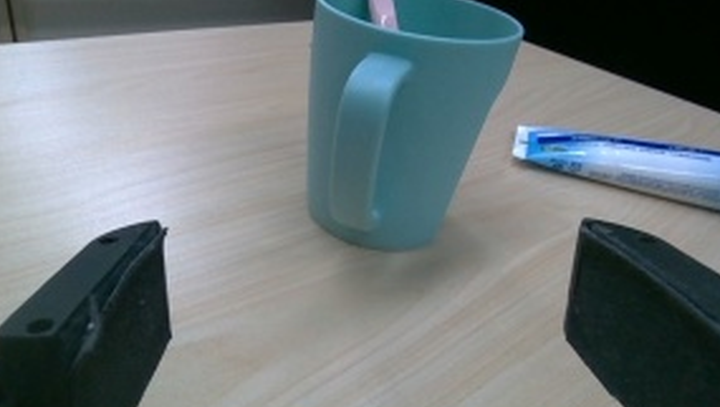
[request] Who's closer to the camera, point (x=653, y=3) or point (x=223, y=150)? Return JSON.
[reply] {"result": "point (x=223, y=150)"}
[request] What's the straight distance from point (x=231, y=8) over to point (x=685, y=340), in cm? Return JSON.
[reply] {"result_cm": 168.1}
[request] From the camera, how far is point (x=294, y=61), in cm? Return JSON.
[reply] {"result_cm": 46.0}
[request] What distance is point (x=231, y=8) from the camera at, in cm? Return JSON.
[reply] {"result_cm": 159.2}
[request] Point (x=226, y=307) and point (x=685, y=340): which one is nearer to the camera? Return JSON.
[reply] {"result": "point (x=685, y=340)"}
